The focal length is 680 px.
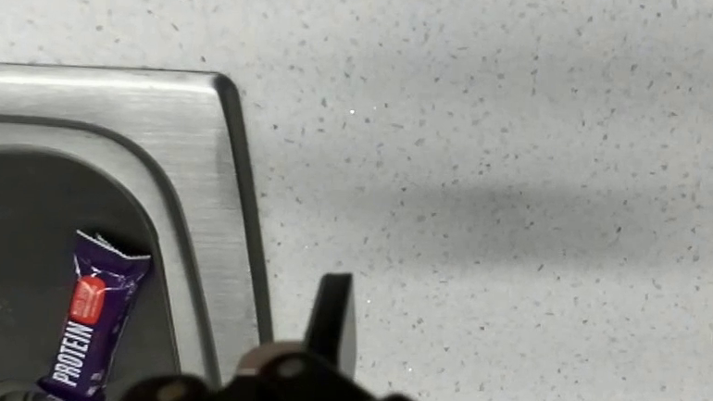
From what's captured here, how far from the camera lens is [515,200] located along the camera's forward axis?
0.304 meters

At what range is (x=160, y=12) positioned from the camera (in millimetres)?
282

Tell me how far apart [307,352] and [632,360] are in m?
0.270

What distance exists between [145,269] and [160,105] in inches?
8.26

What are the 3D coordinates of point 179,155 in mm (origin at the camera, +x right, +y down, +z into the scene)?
(-77, -20, 302)

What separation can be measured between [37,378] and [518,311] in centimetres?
39.1

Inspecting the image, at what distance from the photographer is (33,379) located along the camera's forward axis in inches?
21.00

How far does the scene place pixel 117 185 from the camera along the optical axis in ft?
1.057

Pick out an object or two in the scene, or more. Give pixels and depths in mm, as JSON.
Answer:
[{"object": "bar", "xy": [93, 323], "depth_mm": 481}]

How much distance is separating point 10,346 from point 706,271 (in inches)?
18.79

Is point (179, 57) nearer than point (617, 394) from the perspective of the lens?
Yes

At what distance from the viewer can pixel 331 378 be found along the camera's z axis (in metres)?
0.110

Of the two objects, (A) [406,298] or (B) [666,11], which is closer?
(B) [666,11]

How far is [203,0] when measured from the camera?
279 millimetres

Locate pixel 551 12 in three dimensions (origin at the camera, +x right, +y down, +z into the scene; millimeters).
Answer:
(79, -76, 270)

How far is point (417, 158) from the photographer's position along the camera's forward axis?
29.9cm

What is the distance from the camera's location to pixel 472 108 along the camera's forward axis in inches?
11.35

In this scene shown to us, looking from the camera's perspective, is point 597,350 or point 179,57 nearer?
point 179,57
